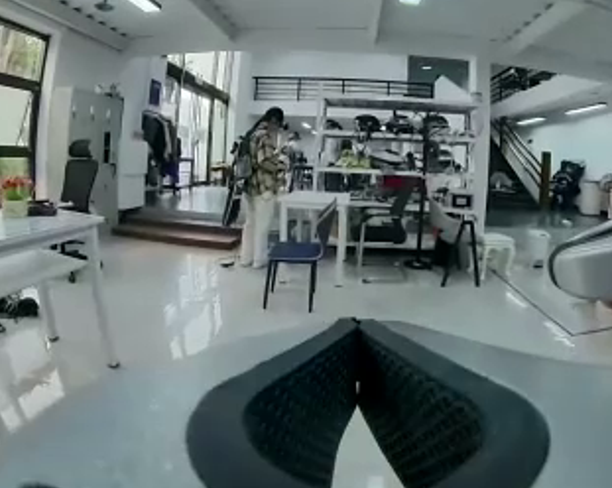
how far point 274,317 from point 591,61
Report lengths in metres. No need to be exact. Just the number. 5.42
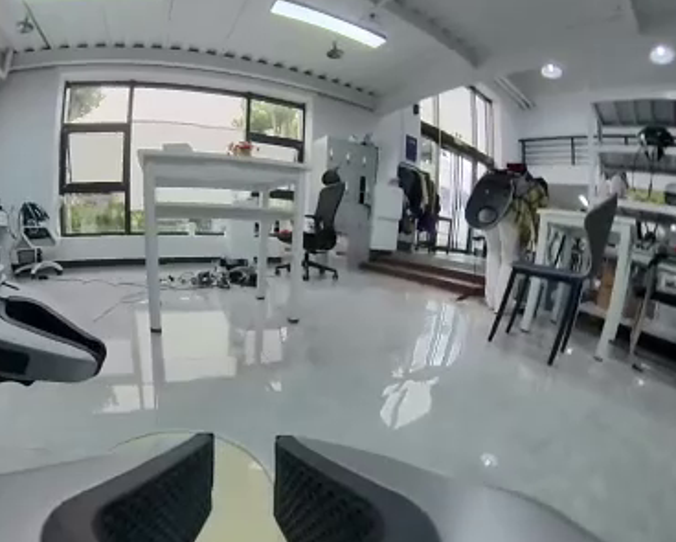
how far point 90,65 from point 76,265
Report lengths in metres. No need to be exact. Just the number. 2.75
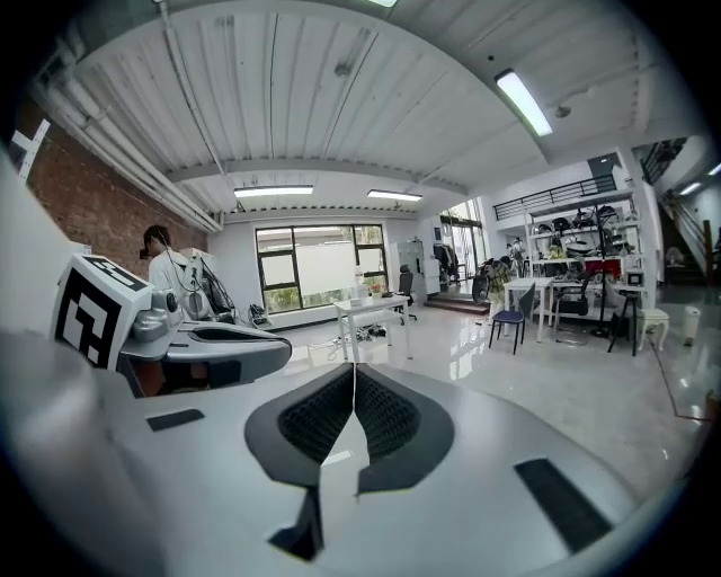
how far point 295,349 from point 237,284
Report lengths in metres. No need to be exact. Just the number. 2.24
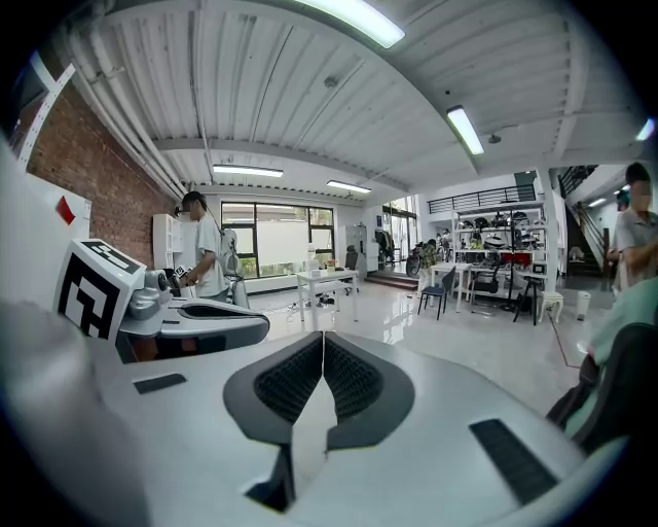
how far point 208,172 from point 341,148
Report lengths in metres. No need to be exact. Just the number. 2.85
